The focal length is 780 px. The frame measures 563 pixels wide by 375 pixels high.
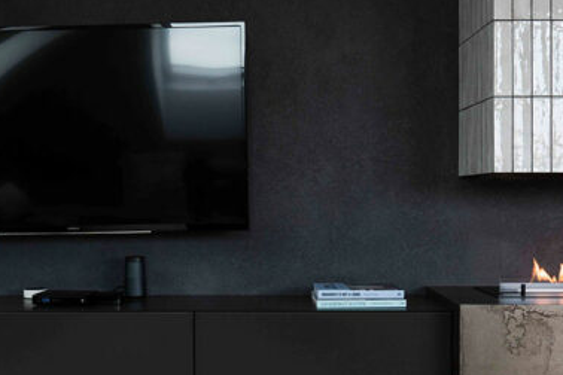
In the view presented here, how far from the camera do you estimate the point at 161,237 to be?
3015 mm

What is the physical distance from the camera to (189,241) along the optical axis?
9.90 ft

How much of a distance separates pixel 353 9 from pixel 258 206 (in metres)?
0.85

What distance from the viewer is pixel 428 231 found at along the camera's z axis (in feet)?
10.0

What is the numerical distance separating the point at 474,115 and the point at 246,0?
0.97m

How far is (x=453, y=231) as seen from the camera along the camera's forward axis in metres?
3.05

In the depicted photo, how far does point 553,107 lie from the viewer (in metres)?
2.68

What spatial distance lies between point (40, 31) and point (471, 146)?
5.41 ft

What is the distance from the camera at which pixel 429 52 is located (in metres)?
3.08

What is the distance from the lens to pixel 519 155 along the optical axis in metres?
2.67

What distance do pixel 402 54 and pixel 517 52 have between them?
1.70 ft

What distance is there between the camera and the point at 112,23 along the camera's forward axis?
3.03 m

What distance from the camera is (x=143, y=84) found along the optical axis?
2897 millimetres

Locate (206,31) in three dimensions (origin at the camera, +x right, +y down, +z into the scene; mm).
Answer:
(-282, -578, 2906)

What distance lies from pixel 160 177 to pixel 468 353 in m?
1.26

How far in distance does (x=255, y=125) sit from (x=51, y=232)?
88 centimetres

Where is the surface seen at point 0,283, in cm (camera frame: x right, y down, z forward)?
(-111, 38, 302)

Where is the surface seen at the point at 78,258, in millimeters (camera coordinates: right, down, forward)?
(-803, 279, 3026)
